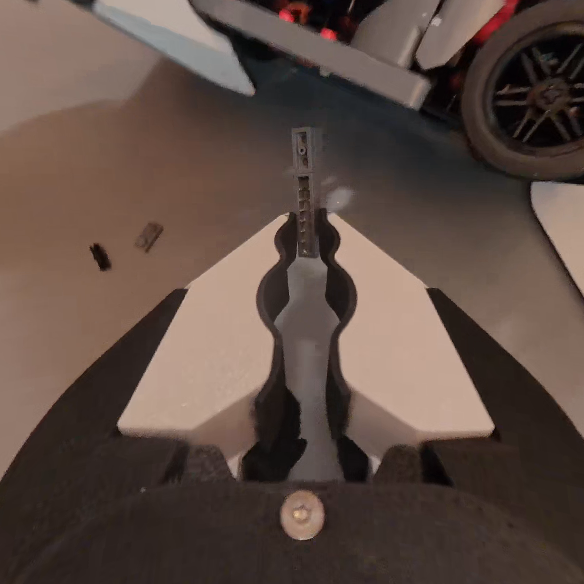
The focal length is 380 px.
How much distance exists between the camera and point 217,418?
68 millimetres

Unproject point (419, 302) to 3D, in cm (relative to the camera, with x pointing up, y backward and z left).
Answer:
(-0.2, -9.0, -3.1)

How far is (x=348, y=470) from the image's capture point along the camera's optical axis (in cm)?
17.4

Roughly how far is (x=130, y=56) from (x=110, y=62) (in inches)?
0.55

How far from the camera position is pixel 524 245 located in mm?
187

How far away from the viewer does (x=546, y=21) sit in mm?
80

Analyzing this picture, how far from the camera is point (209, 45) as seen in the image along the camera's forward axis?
125mm

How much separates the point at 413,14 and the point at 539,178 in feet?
0.182

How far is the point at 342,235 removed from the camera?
11.4 cm

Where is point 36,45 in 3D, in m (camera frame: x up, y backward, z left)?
(0.173, -0.255, 0.178)

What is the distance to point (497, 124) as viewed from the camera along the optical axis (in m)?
0.093

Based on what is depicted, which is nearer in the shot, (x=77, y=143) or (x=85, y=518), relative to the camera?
(x=85, y=518)

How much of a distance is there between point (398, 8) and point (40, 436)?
0.415ft

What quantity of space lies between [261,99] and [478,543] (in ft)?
0.774

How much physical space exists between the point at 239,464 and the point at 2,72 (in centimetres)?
29.4

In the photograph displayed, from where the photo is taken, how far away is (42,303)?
20.9 centimetres

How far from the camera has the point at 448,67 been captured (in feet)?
0.343

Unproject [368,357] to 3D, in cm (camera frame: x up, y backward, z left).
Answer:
(-1.3, -7.8, -1.6)

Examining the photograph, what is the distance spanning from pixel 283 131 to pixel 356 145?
44 mm
